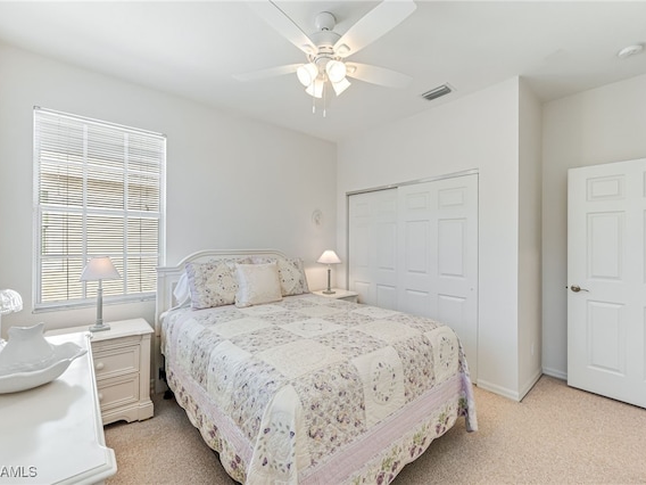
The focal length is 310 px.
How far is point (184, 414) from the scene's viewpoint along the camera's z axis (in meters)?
2.43

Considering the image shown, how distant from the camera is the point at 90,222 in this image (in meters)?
2.62

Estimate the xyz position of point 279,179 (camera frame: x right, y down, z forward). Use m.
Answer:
(-0.55, -0.79, 3.82)

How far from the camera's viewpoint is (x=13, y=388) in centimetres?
105

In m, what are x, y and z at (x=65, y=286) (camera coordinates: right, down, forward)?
(-2.11, 0.36, 2.51)

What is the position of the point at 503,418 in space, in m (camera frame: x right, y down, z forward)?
(1.40, 1.36, 2.38)

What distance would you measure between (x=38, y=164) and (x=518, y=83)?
13.1 ft

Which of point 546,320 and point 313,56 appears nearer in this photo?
point 313,56

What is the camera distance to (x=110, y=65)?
2.49m

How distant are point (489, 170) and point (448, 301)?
1339 mm

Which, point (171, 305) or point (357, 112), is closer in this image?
point (171, 305)

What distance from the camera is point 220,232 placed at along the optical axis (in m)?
3.31

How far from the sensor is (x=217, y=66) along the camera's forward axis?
2.48 meters

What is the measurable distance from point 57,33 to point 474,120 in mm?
3418

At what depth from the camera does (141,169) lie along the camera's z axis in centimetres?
288

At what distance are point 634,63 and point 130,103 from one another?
4.26 m

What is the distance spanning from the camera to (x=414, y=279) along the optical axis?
3484mm

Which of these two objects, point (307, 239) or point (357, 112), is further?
point (307, 239)

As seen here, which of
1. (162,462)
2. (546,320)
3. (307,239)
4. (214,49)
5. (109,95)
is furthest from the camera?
(307,239)

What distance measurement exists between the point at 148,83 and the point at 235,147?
3.18 feet

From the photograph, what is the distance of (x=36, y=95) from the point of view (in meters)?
2.36

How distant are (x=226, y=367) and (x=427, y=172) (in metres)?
2.78

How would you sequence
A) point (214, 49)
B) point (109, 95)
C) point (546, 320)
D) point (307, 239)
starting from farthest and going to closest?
point (307, 239)
point (546, 320)
point (109, 95)
point (214, 49)
